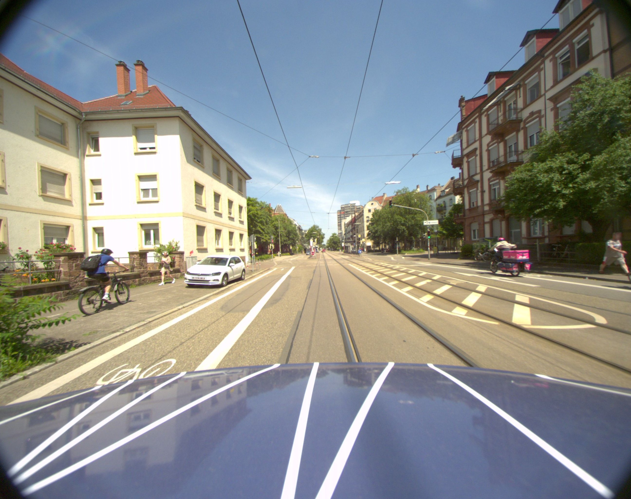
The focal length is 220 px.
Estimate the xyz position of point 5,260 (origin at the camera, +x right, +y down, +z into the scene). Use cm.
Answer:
(-1430, 37, 1019)

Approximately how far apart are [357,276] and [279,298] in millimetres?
5893

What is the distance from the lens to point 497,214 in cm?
2130

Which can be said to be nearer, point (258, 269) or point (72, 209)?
point (72, 209)

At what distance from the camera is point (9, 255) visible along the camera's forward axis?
10.3m

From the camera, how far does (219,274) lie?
32.9 feet

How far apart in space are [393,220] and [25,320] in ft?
149

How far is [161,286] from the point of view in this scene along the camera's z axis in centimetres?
1071

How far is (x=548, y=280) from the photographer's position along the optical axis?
863cm

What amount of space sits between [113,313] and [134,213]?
32.8 feet

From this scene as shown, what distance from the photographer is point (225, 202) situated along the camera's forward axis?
787 inches

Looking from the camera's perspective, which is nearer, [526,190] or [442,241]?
[526,190]

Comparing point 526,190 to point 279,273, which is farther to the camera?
point 279,273

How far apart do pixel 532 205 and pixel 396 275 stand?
7.63 metres

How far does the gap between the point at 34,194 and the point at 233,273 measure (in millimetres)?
10879

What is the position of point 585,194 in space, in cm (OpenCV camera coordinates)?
(1165, -250, 961)

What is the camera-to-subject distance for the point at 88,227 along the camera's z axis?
13768 millimetres

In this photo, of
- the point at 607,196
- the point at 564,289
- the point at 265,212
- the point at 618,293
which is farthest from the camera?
the point at 265,212

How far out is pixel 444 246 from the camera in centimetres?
5925

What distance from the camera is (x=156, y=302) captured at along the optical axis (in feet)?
25.3

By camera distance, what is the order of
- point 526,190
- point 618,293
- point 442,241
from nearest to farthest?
point 618,293
point 526,190
point 442,241

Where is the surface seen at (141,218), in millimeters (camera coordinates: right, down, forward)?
(-10841, -2032, 13666)

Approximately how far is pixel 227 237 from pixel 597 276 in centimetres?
2223
